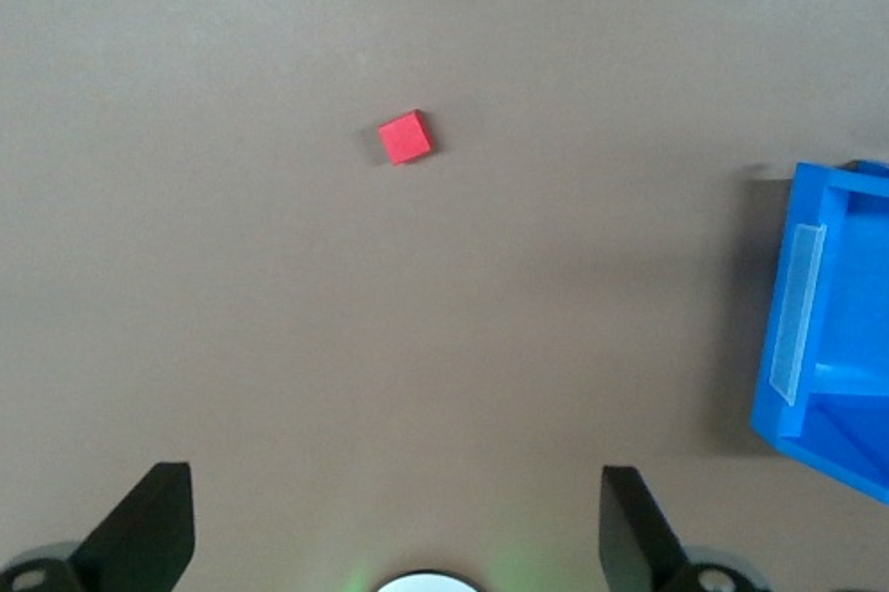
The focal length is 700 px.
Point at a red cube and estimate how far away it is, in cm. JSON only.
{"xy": [406, 138], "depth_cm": 57.6}
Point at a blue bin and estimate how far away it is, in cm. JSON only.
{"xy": [884, 376], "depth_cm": 63.8}
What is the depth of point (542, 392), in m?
0.662
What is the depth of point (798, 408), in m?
0.580
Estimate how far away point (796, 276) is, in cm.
57.2
